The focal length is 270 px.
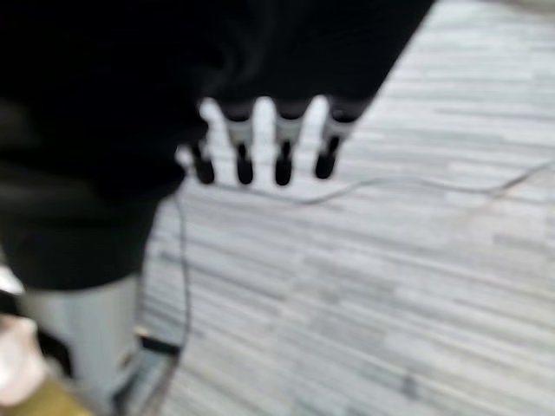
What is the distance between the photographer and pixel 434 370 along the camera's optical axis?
20.06 inches

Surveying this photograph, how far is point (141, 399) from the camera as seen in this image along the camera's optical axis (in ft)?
1.966

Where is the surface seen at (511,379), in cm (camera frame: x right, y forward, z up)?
(43.3, 47.5, -28.0)

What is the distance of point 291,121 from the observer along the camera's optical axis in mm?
125

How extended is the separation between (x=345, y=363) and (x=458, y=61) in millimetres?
1154

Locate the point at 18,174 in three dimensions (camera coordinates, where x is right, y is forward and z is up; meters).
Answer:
(-0.071, 0.079, 0.013)

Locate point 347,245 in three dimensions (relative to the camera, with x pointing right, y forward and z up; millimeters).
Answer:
(211, 698, -64)

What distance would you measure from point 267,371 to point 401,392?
10.06 inches

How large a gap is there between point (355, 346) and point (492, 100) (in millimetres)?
890

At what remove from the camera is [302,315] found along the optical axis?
0.624 metres

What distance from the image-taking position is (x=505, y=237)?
62.1 centimetres

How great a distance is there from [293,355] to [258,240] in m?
0.308

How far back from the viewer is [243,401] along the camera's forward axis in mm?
552

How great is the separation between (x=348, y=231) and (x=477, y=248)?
28.1 cm

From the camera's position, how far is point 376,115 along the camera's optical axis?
958 mm

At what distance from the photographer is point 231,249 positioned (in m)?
0.774

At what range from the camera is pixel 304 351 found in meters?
0.579

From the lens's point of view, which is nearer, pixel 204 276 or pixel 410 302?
pixel 410 302

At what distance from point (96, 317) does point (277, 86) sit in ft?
0.407

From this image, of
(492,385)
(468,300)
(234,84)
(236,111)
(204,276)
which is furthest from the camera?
(204,276)

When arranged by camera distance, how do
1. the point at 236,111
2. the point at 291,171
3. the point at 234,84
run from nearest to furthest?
the point at 234,84 → the point at 236,111 → the point at 291,171

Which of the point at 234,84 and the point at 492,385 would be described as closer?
the point at 234,84
